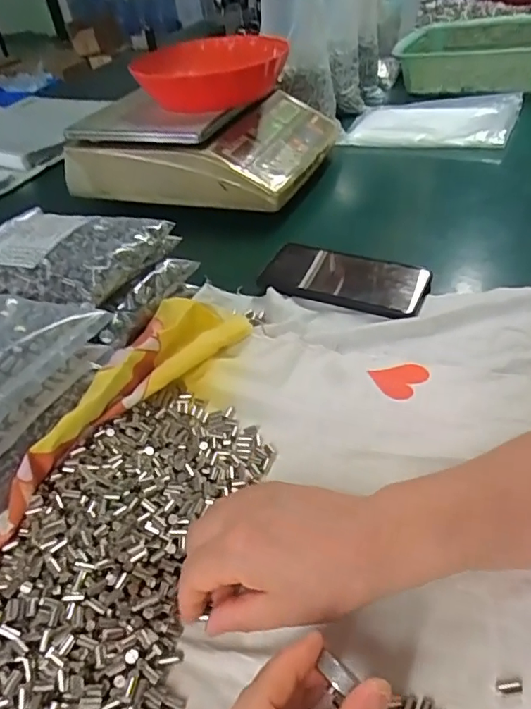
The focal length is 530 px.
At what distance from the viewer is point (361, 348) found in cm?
45.4

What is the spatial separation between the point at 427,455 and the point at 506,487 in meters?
0.093

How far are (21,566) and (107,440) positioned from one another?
0.345 feet

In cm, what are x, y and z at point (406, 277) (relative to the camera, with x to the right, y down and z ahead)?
(13.8, -7.5, 51.5)

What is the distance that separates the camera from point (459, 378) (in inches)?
16.24

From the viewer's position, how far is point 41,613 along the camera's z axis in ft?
0.933

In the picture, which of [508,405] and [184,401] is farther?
[184,401]

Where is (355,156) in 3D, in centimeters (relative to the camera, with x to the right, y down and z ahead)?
(14.0, -30.5, 82.4)

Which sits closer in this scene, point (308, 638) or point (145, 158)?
point (308, 638)

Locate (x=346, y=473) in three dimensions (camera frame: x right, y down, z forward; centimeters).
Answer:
(5.6, 8.3, 36.1)

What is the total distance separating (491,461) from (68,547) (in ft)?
0.813

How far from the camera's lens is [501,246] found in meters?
0.561

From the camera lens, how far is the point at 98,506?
0.339m

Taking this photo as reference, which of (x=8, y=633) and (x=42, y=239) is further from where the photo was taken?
(x=42, y=239)

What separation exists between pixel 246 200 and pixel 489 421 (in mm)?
415

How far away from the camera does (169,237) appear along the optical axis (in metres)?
0.514

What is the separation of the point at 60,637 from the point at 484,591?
230 millimetres

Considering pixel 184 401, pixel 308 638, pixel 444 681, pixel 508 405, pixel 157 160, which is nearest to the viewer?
pixel 308 638

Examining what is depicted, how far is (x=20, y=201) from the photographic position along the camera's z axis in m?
0.947

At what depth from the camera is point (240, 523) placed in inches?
10.32

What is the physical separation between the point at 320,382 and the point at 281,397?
1.42 inches

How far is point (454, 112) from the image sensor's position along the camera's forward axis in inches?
33.19

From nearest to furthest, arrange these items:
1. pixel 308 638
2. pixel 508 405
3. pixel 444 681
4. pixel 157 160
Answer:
pixel 308 638 < pixel 444 681 < pixel 508 405 < pixel 157 160
